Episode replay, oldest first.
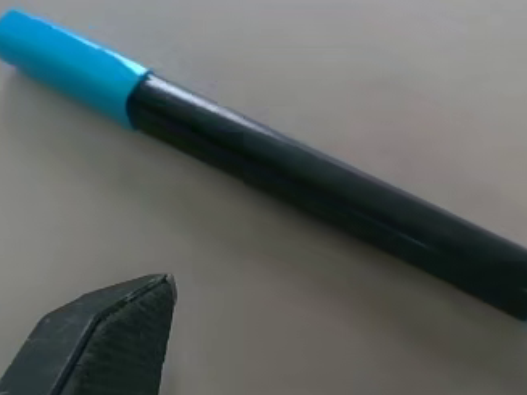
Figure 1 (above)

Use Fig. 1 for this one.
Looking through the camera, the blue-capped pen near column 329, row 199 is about 11.2 cm away.
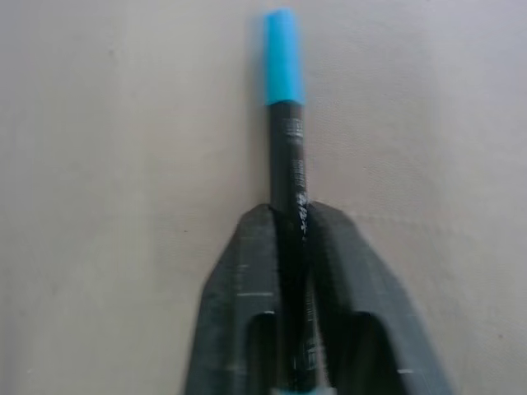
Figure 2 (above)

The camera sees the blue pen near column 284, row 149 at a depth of 9.8 cm.
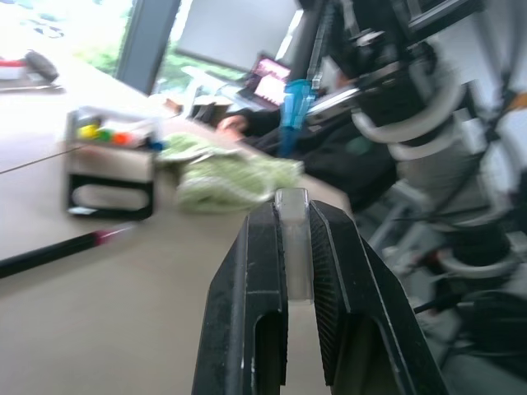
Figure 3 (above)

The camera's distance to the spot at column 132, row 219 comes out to 30.8 cm.
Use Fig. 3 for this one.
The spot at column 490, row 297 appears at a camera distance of 29.5 cm.
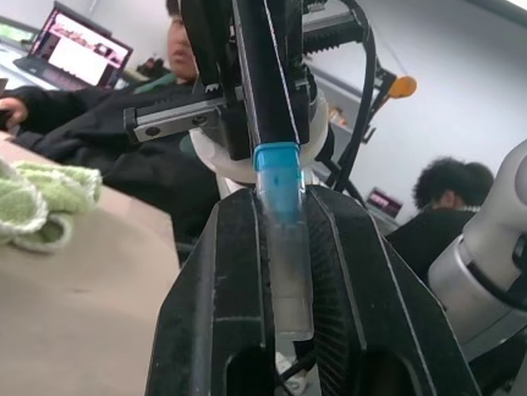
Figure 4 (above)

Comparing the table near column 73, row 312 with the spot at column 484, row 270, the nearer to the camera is the spot at column 484, row 270.
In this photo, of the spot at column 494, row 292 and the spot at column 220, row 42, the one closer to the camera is the spot at column 220, row 42.
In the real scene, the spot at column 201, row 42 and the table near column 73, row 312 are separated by 27.3 cm, point to point.
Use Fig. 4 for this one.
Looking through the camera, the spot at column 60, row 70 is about 139.6 cm away.
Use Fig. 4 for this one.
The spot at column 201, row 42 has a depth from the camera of 16.3 cm.
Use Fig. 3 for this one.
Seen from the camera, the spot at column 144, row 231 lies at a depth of 30.2 cm.
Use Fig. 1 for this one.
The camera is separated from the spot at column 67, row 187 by 12.6 cm.
